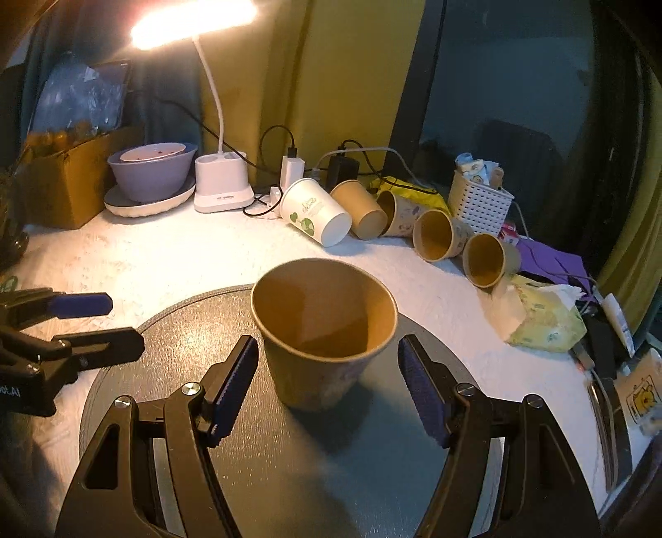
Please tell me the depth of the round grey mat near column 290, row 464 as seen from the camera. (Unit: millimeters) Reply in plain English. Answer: The round grey mat near column 290, row 464 appears at a camera distance of 121 mm.
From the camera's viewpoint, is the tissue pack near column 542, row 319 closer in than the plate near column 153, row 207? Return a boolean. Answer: true
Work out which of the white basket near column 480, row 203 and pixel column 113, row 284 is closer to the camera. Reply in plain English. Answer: From the camera's viewpoint, the closer of the white basket near column 480, row 203 and pixel column 113, row 284 is pixel column 113, row 284.
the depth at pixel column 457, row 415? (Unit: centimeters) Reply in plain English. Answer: From where the picture was taken, pixel column 457, row 415 is about 6.5 cm away.
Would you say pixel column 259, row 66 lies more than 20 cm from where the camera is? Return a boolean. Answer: true
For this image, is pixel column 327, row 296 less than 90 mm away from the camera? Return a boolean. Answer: false
